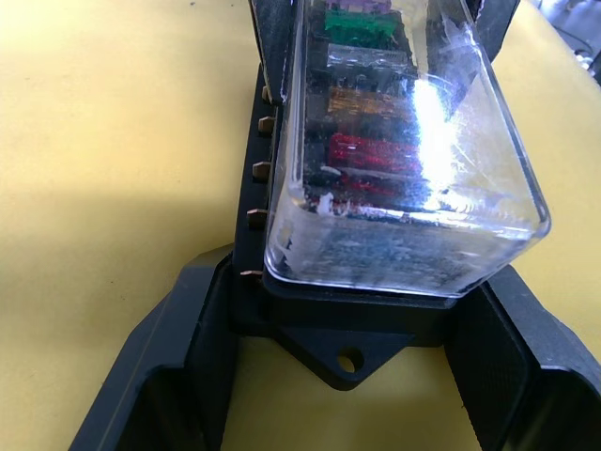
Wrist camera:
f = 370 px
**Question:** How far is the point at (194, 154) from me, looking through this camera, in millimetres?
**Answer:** Around 115 mm

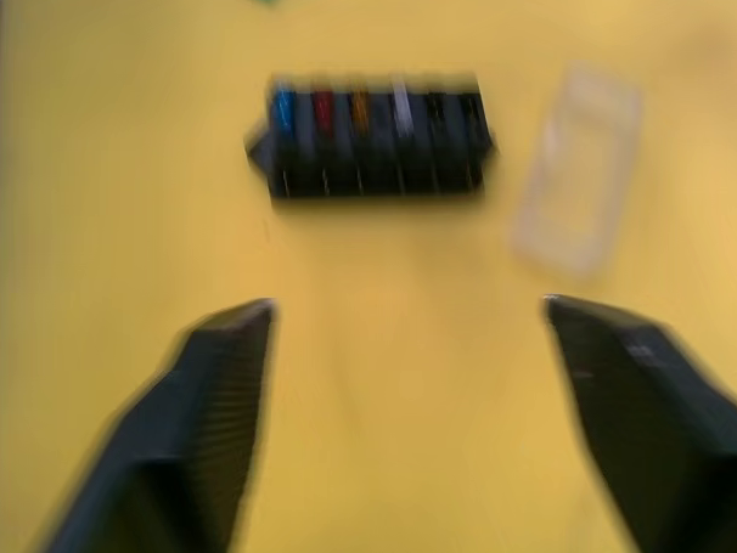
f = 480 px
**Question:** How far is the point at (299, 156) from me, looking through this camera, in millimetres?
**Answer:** Around 176 mm

